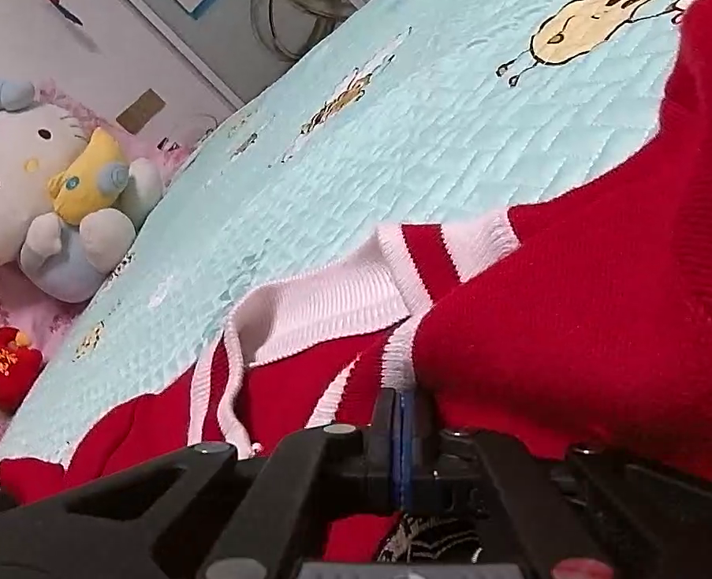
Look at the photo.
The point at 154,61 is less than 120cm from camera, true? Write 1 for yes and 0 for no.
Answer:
0
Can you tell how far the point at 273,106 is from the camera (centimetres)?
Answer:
93.1
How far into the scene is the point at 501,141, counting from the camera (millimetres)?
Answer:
229
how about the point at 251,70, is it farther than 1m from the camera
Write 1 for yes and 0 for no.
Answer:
1
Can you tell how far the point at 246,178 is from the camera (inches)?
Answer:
25.0
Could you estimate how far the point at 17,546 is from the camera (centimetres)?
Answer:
6.2
